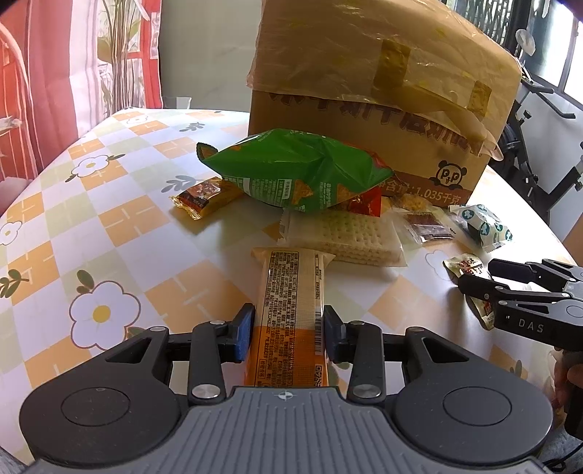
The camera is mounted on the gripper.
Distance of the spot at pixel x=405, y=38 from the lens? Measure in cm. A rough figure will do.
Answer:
17
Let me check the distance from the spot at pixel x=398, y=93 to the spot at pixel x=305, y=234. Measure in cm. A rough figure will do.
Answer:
16
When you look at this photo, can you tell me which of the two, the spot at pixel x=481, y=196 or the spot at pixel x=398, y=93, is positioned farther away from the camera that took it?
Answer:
spot at pixel x=481, y=196
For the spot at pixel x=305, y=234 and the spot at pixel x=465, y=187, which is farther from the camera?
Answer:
spot at pixel x=465, y=187
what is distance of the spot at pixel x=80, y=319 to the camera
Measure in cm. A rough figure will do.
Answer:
14
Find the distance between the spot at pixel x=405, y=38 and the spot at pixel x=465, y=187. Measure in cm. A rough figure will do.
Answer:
20
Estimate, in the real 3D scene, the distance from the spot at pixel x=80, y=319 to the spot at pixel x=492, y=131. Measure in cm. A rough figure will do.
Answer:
43
